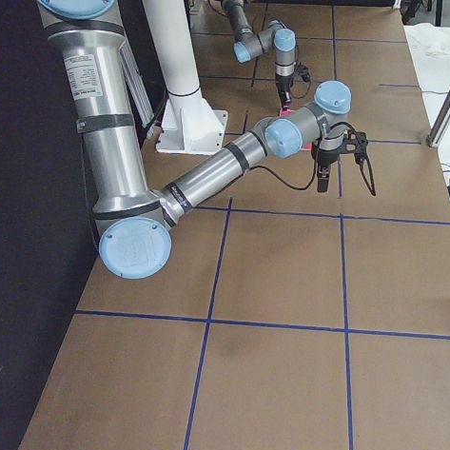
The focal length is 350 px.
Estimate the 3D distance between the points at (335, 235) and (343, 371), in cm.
43.6
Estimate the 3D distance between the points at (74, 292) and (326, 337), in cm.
84.3
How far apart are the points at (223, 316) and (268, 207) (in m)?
0.419
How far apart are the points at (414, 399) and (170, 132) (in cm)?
127.2
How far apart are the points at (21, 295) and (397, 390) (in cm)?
102.2
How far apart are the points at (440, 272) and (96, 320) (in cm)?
105.6
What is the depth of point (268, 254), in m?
1.148
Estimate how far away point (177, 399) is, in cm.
90.7
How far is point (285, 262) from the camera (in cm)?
113.1
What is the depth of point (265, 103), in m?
1.613
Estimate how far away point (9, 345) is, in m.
0.910
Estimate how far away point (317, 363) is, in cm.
95.4
